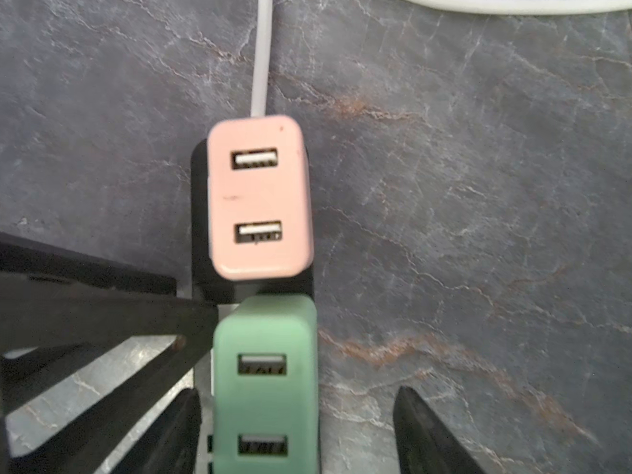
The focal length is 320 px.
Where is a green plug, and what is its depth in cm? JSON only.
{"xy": [267, 382], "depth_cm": 8.0}
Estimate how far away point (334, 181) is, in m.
0.161
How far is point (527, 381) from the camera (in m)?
0.151
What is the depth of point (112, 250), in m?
0.162
